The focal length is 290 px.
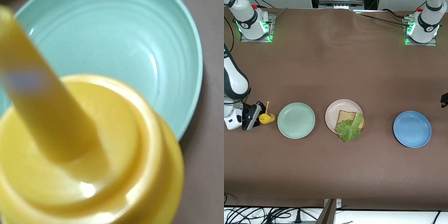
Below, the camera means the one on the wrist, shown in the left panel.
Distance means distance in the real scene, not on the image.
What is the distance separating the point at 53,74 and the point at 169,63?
0.179 meters

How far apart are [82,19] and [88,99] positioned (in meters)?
0.214

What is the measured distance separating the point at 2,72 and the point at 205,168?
0.580 ft

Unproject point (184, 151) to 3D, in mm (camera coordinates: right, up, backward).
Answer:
(56, -30, -213)

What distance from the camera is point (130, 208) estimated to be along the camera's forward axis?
0.067 m

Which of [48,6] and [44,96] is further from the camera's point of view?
[48,6]

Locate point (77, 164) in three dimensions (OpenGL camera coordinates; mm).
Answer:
(-8, -13, -71)

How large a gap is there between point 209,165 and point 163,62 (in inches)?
3.58

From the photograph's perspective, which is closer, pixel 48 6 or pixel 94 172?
pixel 94 172

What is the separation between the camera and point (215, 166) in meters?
0.201

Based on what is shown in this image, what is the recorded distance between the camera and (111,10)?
0.876 feet

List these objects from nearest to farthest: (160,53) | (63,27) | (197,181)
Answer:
(197,181)
(160,53)
(63,27)

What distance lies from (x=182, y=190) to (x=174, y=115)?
0.185 feet

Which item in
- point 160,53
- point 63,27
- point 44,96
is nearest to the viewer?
point 44,96

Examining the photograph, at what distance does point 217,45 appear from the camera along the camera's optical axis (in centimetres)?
22.8

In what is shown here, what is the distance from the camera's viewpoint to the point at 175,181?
0.080 metres

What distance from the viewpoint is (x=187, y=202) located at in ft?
0.659

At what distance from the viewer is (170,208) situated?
0.253 feet

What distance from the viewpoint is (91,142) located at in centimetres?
7.2

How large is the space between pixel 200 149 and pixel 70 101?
0.163m

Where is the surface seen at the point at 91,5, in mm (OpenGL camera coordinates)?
(-18, 97, -275)

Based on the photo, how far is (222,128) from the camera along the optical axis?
20.7 cm

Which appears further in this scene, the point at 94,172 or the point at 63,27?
the point at 63,27
